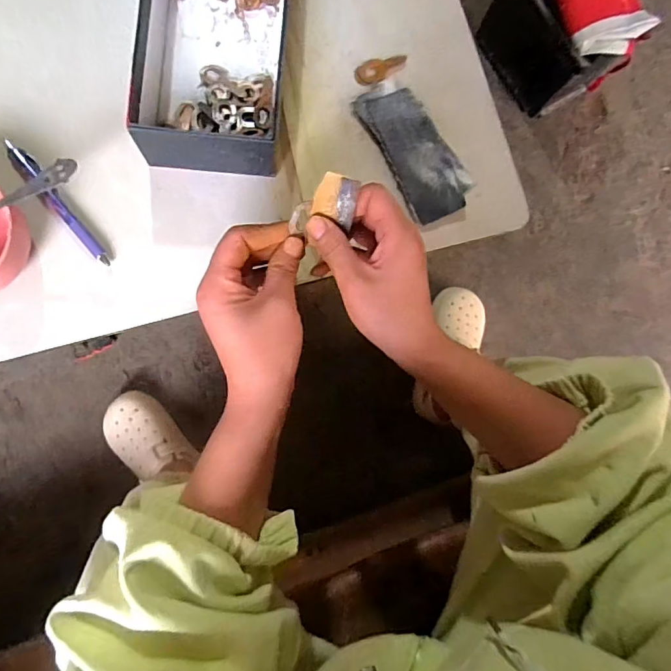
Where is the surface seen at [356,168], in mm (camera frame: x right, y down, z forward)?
(20, -163, 442)

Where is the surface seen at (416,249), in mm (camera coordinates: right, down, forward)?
(54, -58, 308)

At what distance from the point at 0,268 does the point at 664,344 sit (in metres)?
1.10

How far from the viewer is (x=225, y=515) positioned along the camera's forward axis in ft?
0.94

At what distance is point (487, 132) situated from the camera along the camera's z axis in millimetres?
469

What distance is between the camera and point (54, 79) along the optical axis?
417mm

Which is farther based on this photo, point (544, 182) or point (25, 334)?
point (544, 182)

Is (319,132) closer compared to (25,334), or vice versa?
(25,334)

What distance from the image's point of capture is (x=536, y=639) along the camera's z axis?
0.912ft

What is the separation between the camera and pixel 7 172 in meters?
0.40

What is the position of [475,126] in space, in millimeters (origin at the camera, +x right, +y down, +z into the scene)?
(142, -213, 467)

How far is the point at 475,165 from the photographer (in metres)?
0.47

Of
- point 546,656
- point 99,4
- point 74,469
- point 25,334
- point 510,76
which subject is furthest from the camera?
point 510,76

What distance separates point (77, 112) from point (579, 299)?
883 millimetres

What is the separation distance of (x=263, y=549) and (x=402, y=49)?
47.5 centimetres

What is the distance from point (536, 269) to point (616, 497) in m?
0.70

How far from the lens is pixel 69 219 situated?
0.40 meters

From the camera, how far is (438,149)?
45.0 cm

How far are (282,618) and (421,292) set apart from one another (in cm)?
23.6

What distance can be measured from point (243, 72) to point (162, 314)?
24.7cm

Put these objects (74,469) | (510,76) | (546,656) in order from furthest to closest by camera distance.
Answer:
1. (510,76)
2. (74,469)
3. (546,656)

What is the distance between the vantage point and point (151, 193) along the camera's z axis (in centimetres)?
41.8

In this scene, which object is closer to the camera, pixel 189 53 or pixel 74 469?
pixel 189 53
